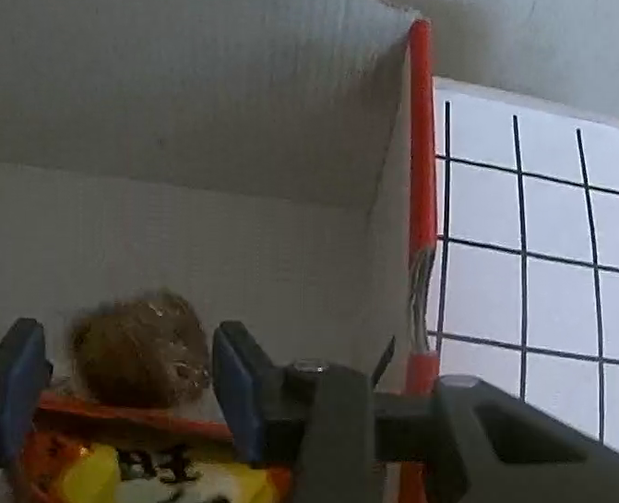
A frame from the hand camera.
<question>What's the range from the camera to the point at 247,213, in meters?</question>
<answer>0.297 meters</answer>
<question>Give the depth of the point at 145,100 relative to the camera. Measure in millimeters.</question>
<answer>259 millimeters</answer>
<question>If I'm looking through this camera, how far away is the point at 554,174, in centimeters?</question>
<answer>33.3 centimeters</answer>
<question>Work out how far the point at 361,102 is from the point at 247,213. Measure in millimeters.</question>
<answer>76 millimeters</answer>
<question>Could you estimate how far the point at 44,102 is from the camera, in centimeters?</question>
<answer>26.3 centimeters</answer>
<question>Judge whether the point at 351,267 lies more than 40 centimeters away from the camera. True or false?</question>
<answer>False</answer>
